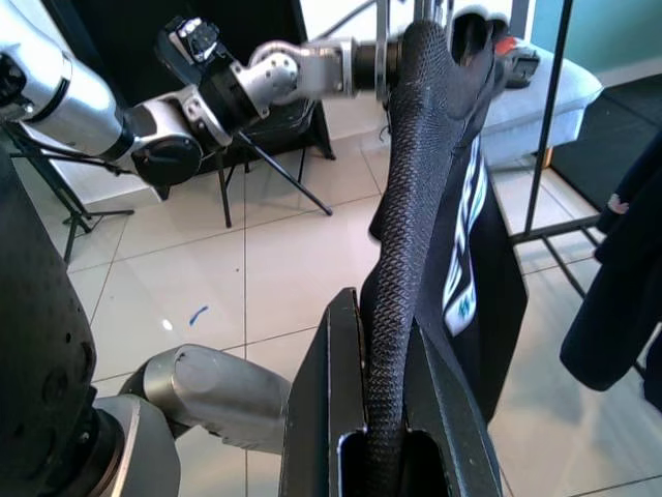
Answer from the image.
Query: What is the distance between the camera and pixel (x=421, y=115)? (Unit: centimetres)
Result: 9.1 centimetres from the camera.
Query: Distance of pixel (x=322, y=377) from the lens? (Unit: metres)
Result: The depth is 0.072 metres.
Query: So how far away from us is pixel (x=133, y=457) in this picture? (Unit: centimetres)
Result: It's 32.8 centimetres away.
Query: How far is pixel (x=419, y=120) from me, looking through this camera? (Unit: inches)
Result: I'd estimate 3.5 inches.
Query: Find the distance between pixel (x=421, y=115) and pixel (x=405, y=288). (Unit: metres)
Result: It's about 0.040 metres.
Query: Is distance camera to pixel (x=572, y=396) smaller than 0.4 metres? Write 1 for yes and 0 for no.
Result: 0
